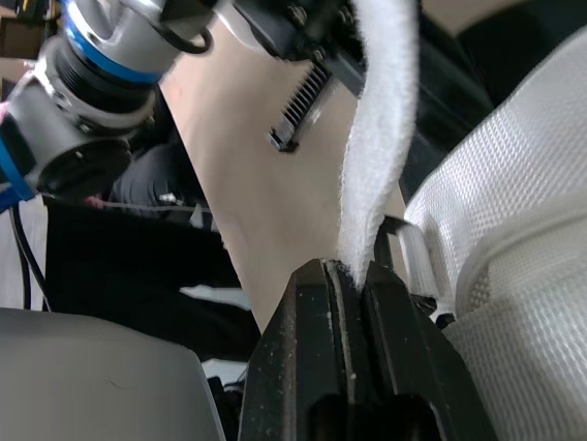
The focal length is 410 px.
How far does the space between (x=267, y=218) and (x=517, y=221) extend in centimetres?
19.0

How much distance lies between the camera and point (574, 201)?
7.3cm

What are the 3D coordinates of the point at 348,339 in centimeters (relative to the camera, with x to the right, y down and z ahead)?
(0.9, 1.9, 6.3)

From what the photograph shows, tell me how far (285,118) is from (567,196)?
13.0 centimetres

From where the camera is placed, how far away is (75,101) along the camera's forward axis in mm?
233

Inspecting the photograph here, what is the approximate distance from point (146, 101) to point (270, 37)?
148 millimetres

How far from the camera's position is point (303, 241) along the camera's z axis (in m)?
0.23

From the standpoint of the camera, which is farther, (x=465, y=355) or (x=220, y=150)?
(x=220, y=150)

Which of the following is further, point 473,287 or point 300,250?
point 300,250

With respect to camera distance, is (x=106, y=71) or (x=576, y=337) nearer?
(x=576, y=337)

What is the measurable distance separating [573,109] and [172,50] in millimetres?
196

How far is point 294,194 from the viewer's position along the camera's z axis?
0.24 m

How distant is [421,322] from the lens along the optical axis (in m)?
0.07

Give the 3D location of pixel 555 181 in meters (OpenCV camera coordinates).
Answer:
(0.052, -0.008, 0.078)

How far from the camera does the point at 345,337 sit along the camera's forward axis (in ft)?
0.21

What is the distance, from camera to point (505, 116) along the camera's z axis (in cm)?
9.3

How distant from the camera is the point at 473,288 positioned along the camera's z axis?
0.08 m

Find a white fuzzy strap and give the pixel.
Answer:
[381,137]
